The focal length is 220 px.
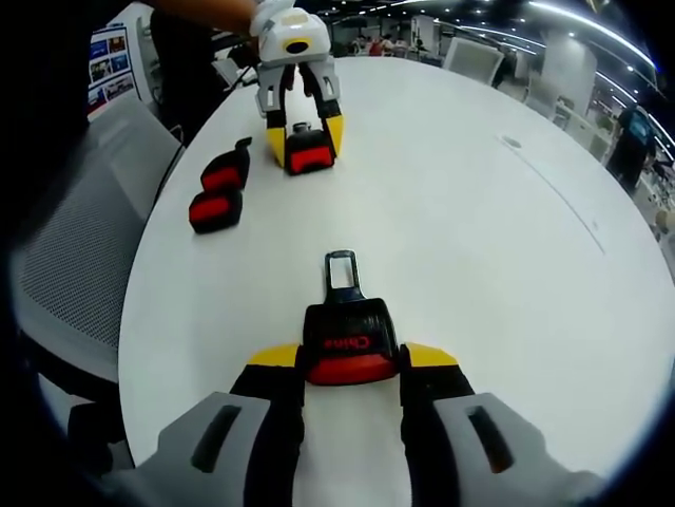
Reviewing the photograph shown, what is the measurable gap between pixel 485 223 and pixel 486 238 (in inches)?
0.73

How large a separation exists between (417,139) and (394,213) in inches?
6.25

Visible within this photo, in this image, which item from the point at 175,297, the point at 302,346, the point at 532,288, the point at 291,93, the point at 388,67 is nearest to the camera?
the point at 302,346

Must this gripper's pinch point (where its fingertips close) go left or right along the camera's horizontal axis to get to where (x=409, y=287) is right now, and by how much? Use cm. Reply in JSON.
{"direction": "right", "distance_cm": 4.1}

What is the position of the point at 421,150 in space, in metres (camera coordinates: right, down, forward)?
(0.099, -0.127, 0.256)

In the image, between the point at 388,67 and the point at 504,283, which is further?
the point at 388,67

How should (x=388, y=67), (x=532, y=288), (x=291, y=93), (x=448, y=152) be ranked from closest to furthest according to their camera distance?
(x=532, y=288), (x=448, y=152), (x=291, y=93), (x=388, y=67)

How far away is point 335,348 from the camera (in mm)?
104

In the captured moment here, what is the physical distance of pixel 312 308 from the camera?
0.13 m

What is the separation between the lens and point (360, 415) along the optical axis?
0.10 m

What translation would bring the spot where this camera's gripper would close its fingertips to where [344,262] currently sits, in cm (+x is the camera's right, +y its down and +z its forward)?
(-0.4, -5.2, 3.4)

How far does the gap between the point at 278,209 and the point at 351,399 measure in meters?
0.17

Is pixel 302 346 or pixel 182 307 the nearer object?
pixel 302 346

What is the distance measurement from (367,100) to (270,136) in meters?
0.29

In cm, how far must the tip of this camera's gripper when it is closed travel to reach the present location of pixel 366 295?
3.9

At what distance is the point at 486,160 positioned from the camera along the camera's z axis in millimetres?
244

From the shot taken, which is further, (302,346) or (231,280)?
(231,280)

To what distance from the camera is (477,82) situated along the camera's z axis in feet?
2.29

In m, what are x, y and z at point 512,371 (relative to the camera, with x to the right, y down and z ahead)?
(0.113, 0.082, 0.101)

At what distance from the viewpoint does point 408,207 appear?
0.19m

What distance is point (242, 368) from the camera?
120mm

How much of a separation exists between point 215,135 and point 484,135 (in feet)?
1.73

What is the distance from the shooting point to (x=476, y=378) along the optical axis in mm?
104

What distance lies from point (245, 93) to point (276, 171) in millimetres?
723

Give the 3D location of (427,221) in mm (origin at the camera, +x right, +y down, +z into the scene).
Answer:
(72, -24, 183)

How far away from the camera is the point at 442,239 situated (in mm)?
170

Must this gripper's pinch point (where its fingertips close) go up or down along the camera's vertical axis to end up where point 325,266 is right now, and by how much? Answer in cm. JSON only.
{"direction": "up", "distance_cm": 5.0}
